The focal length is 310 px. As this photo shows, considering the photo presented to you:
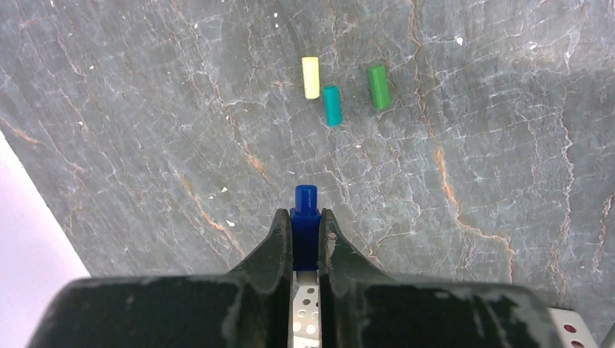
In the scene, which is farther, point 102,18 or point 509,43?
point 102,18

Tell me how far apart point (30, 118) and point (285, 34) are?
35.3 cm

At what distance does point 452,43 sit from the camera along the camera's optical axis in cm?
21.0

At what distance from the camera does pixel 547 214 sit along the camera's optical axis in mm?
249

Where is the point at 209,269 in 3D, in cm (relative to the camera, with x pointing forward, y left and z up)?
(42.3, 14.0, -12.8)

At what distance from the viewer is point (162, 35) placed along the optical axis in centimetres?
27.0

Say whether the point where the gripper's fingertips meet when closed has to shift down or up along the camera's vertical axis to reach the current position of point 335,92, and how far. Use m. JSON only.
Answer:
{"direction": "up", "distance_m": 0.083}

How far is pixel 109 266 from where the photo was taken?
502 mm

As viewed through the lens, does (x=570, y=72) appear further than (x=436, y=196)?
No

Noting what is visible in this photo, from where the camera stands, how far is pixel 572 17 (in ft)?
0.608

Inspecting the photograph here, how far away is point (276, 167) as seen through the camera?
30.5 centimetres

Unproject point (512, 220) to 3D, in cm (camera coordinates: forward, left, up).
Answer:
(26.0, -16.7, -3.8)

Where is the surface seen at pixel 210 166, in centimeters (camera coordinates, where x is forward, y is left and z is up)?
(32.9, 10.7, 0.9)

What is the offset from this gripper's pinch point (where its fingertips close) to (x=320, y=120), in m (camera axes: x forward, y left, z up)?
(0.118, -0.009, 0.065)

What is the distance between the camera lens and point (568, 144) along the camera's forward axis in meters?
0.220

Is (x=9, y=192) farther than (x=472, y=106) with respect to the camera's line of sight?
Yes

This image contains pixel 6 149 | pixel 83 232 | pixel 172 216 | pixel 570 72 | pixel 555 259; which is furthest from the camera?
pixel 83 232

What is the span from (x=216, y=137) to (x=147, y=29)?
4.31 inches

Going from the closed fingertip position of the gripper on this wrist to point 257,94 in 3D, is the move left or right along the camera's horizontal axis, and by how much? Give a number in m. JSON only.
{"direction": "left", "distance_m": 0.045}

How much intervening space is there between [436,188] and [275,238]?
0.201m

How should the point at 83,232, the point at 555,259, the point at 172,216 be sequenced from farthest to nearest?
the point at 83,232
the point at 172,216
the point at 555,259

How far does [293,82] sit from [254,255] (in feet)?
0.635

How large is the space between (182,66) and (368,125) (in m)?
0.173

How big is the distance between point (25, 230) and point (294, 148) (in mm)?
463

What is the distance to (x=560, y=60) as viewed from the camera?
0.647 ft

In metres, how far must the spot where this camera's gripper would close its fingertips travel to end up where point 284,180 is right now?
0.163

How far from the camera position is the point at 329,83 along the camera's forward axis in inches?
9.78
